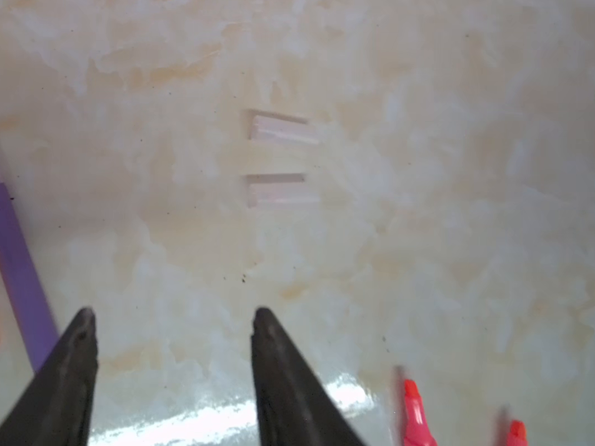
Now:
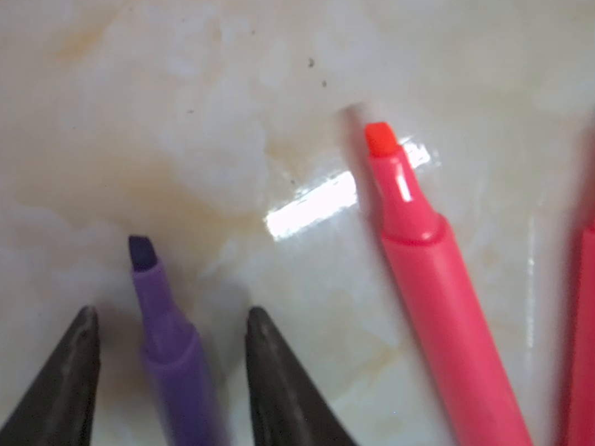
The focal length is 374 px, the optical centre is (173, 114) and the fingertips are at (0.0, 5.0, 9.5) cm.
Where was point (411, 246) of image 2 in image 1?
out of view
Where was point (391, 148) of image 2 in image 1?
[415, 394]
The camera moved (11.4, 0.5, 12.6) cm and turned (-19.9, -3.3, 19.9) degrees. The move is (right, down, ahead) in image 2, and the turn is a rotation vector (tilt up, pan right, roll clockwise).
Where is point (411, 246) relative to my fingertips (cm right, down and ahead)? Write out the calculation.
Same point in image 1: out of view, so can't triangulate
Depth by eye ~ 8.3 cm
Right of the camera = (x - centre x) * depth / focal length = (411 - 173) * 8.3 / 374 = 5.3 cm
Down from the camera = (y - centre y) * depth / focal length = (246 - 114) * 8.3 / 374 = 2.9 cm
From the fingertips = (right, down, depth) - fingertips = (5.3, 2.9, 8.3) - (0.0, 5.0, 9.5) = (5.3, -2.1, -1.2) cm
Would the fingertips close on that exact spot? no
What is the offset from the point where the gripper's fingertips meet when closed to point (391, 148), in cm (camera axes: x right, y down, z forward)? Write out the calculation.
Same point in image 1: (415, 394)
Lens distortion: small
With the camera's turn undone = (415, 394) rotated by (19.9, 3.3, -19.9) degrees = (464, 150)
Shift in x = 464 - 391 = 73 px
Pixels from centre = 464 - 173 = 291 px
Depth = (focal length * move right - pixels from centre * move ahead) / shift = (374 * 11.4 - 291 * 12.6) / 73 = (4263.6 - 3666.6) / 73 = 597 / 73 = 8.2 cm
Right of the camera = (x - centre x) * depth / focal length = (391 - 173) * 8.2 / 374 = 4.8 cm
Down from the camera = (y - centre y) * depth / focal length = (148 - 114) * 8.2 / 374 = 0.7 cm
From the fingertips = (right, down, depth) - fingertips = (4.8, 0.7, 8.2) - (0.0, 5.0, 9.5) = (4.8, -4.3, -1.3) cm
Would the fingertips close on that exact spot? no
